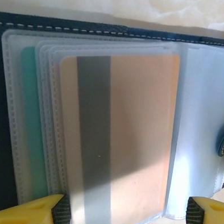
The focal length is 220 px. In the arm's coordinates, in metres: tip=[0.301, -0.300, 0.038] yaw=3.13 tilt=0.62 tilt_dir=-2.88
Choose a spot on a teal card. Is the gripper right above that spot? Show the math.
Teal card: pixel (31, 128)
Spot straight below the gripper: (115, 194)
Gap right in the picture: about -0.030 m
Gap up in the picture: about 0.035 m
Picture right, in the arm's axes = (cos(yaw), sin(yaw)) = (cos(3.13), sin(3.13)) = (-1.000, 0.012)
Picture up, in the arm's axes = (-sin(yaw), cos(yaw)) = (-0.012, -1.000)
Move = gap right * picture right + gap up * picture up = -0.030 * (-1.000, 0.012) + 0.035 * (-0.012, -1.000) = (0.030, -0.035) m
Target = tip + move = (0.301, -0.300) + (0.030, -0.035) = (0.331, -0.335) m
Length of the move = sqrt(0.030^2 + (-0.035)^2) = 0.046 m
Lined up (within 0.02 m)? 0.046 >= 0.02, so no
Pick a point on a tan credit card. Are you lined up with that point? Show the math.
Tan credit card: pixel (136, 134)
Spot straight below the gripper: (115, 194)
Gap right in the picture: about 0.011 m
Gap up in the picture: about 0.027 m
Picture right, in the arm's axes = (cos(yaw), sin(yaw)) = (cos(3.13), sin(3.13)) = (-1.000, 0.012)
Picture up, in the arm's axes = (-sin(yaw), cos(yaw)) = (-0.012, -1.000)
Move = gap right * picture right + gap up * picture up = 0.011 * (-1.000, 0.012) + 0.027 * (-0.012, -1.000) = (-0.011, -0.027) m
Target = tip + move = (0.301, -0.300) + (-0.011, -0.027) = (0.290, -0.327) m
Length of the move = sqrt((-0.011)^2 + (-0.027)^2) = 0.029 m
Lined up (within 0.02 m)? 0.029 >= 0.02, so no
